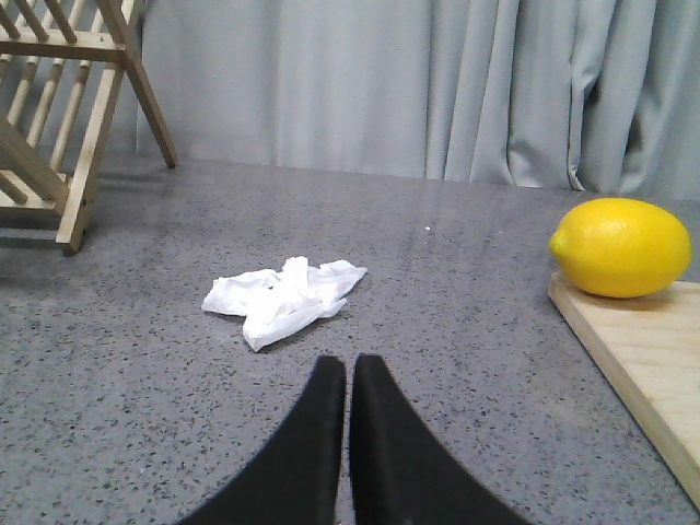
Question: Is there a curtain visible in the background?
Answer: Yes, a light grey curtain hangs in the background.

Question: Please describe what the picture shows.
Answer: A crumpled white tissue lies on a speckled dark grey surface, with a slatted wooden rack on the left, a yellow lemon-like object by a wooden board on the right, and a pale curtain behind.

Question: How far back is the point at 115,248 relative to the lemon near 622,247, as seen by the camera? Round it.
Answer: 0.09 meters

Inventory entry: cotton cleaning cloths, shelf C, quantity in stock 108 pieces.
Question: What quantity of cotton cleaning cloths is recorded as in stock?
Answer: 108 pieces

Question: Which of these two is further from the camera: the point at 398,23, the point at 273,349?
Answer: the point at 398,23

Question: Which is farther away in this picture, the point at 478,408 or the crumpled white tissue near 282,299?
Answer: the crumpled white tissue near 282,299

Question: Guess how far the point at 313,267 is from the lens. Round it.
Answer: 0.42 meters

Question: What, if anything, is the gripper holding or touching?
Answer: Nothing that can be seen.

